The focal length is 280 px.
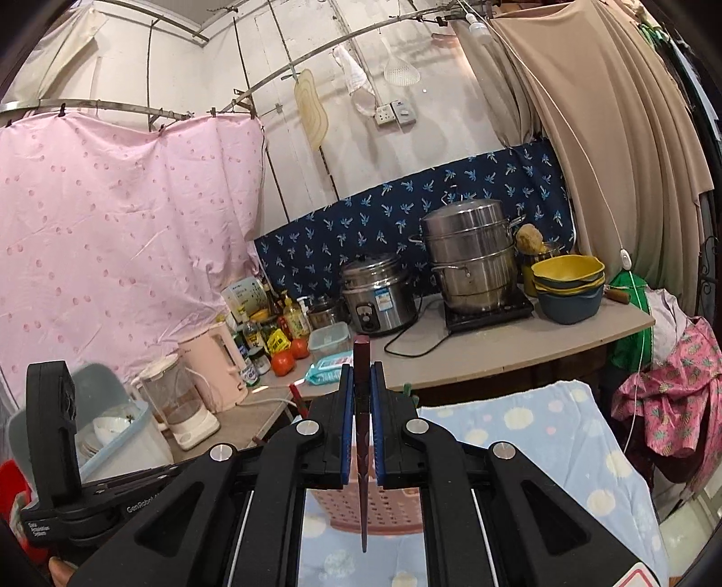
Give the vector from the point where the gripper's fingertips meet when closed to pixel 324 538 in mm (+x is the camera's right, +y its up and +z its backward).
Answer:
(-61, -329, -190)

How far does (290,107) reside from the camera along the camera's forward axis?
1.139 m

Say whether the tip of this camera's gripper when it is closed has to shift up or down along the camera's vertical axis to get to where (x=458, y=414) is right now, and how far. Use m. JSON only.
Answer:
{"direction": "down", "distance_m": 0.194}

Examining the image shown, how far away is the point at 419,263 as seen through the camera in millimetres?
1174

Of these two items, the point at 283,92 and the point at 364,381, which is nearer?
the point at 364,381

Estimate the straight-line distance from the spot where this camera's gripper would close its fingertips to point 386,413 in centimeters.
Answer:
4.4

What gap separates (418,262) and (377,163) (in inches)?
19.35

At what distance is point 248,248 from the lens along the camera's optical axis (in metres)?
1.267

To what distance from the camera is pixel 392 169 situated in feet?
3.792

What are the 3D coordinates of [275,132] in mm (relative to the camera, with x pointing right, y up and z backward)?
(-449, 880, -1202)

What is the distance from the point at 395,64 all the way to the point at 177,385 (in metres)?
1.371

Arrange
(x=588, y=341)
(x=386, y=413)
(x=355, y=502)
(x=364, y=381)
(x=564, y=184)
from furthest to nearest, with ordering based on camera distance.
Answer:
(x=564, y=184)
(x=588, y=341)
(x=355, y=502)
(x=364, y=381)
(x=386, y=413)

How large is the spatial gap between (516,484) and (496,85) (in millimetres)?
1330

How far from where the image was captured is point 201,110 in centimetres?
99.2

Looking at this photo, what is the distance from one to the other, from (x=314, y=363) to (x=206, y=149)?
1026 millimetres

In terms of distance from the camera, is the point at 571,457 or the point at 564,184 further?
the point at 564,184

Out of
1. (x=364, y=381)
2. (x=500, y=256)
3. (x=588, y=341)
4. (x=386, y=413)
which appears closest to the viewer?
(x=386, y=413)

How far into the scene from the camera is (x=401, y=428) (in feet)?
0.257

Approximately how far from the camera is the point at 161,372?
55.8cm

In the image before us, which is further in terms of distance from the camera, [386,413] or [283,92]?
[283,92]

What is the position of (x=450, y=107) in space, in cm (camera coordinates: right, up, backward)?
(39.4, 88.8, -99.4)

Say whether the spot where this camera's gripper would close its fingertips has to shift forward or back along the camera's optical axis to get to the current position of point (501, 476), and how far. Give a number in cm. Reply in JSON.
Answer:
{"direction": "back", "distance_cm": 7.6}

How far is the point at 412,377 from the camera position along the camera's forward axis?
685 millimetres

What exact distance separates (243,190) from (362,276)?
2.490 ft

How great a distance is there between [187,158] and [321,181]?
2.116ft

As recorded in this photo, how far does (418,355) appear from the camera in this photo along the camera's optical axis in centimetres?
77.3

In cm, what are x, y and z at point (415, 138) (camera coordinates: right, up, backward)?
(23.5, 73.9, -108.3)
